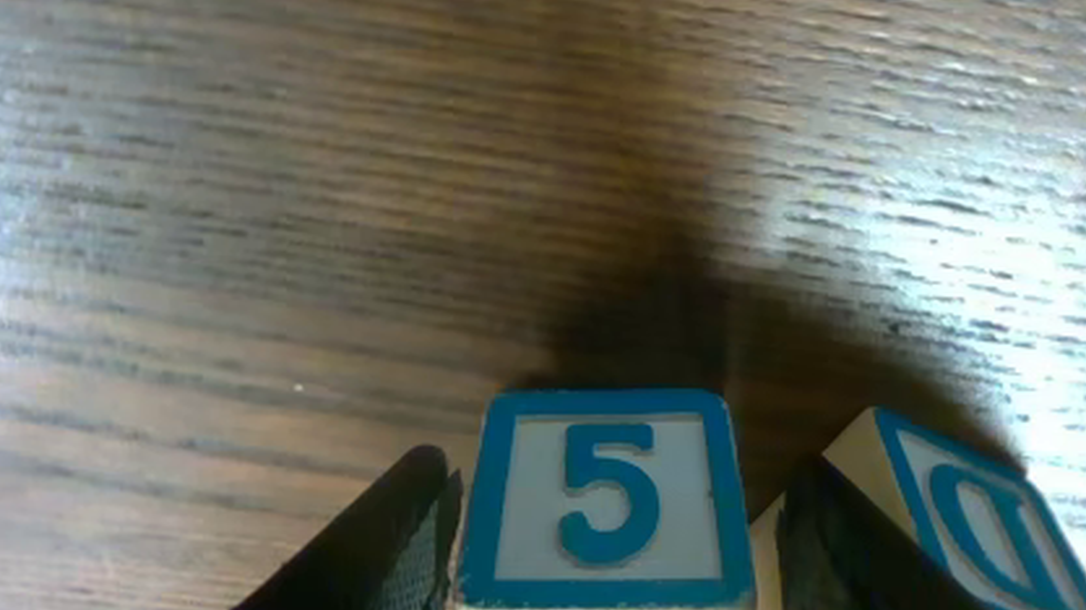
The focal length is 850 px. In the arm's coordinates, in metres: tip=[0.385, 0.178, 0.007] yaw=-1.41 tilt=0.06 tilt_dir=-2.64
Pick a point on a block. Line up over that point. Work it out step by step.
Block: pixel (605, 566)
Going straight down, the gripper lands at: (609, 403)
Gap right in the image ≈ -0.001 m
Gap up in the image ≈ 0.007 m (measured parallel to the ground, though from here the point appears below the landing spot)
Image right, in the arm's axes = (cos(yaw), sin(yaw)) = (cos(-1.41), sin(-1.41)) = (0.160, -0.987)
Image up, in the arm's axes = (-sin(yaw), cos(yaw)) = (0.987, 0.160)
Move = gap right · image right + gap up · image up = -0.001 · (0.160, -0.987) + 0.007 · (0.987, 0.160) = (0.007, 0.002) m
New position = tip + move = (0.385, 0.178) + (0.007, 0.002) = (0.392, 0.180) m
Length of the move = √(0.007² + 0.002²) = 0.007 m
Lined up before moving (within 0.02 m)? 0.007 < 0.02, so yes
